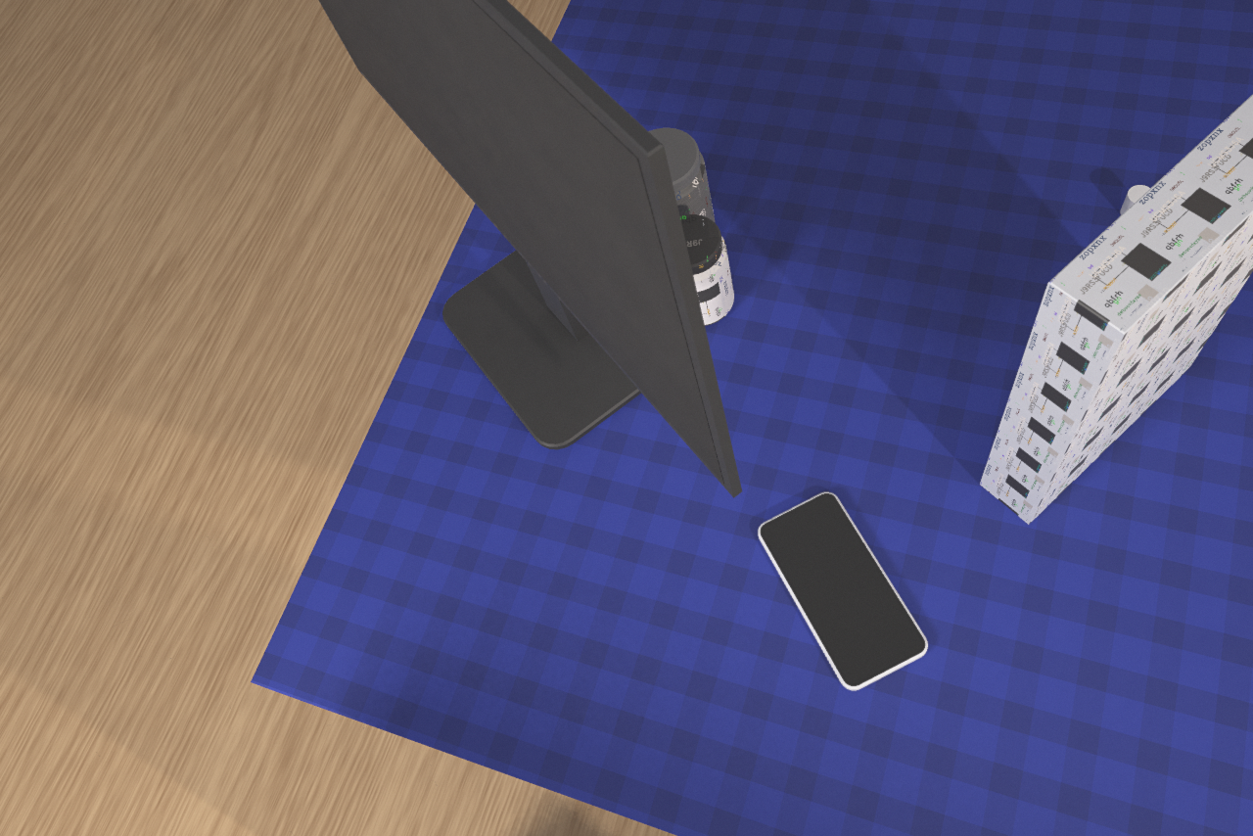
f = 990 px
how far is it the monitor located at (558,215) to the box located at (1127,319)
about 0.331 m
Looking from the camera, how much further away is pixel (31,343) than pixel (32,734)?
about 0.398 m
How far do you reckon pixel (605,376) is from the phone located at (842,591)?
about 0.297 m
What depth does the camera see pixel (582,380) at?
about 0.939 m
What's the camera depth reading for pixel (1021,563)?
about 0.798 m
